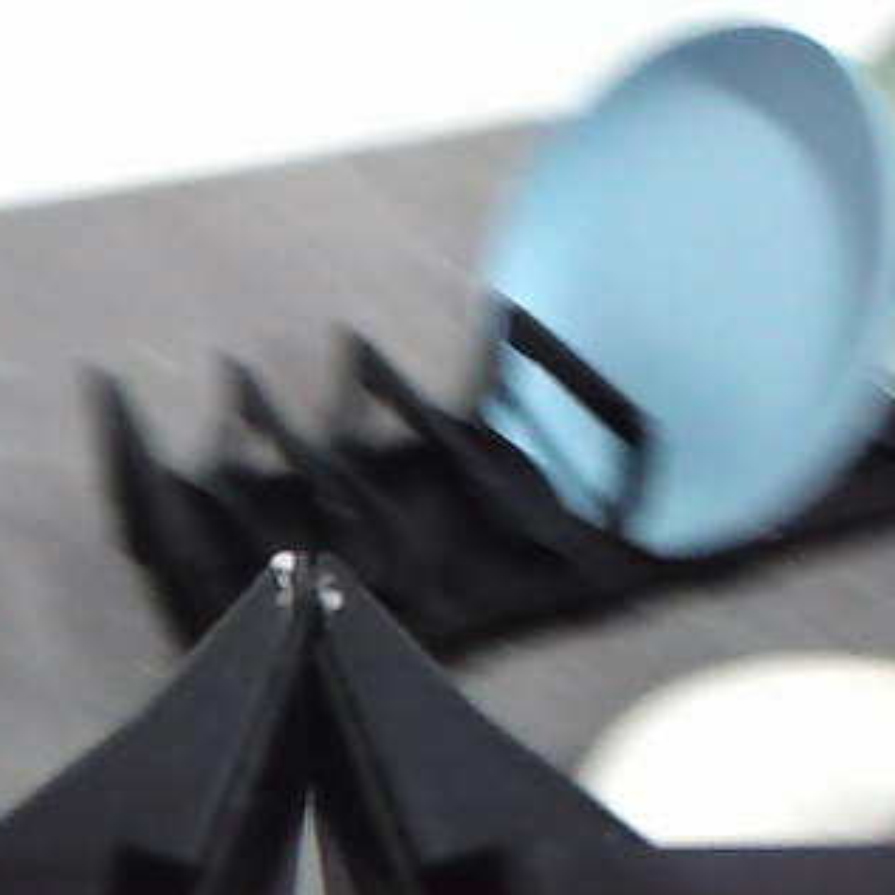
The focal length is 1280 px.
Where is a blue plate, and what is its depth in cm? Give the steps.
Pixel: (715, 232)
Edge pixels: (621, 80), (842, 470)
Span in the image = √((842 − 621)² + (470 − 80)²) = 448 px
Actual span ≈ 18.1 cm
Distance = focal length × actual span ÷ span in the image = 1280 × 18.1 ÷ 448 = 51.7 cm
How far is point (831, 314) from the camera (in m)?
0.429
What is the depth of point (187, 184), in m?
0.799
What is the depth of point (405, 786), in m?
0.085
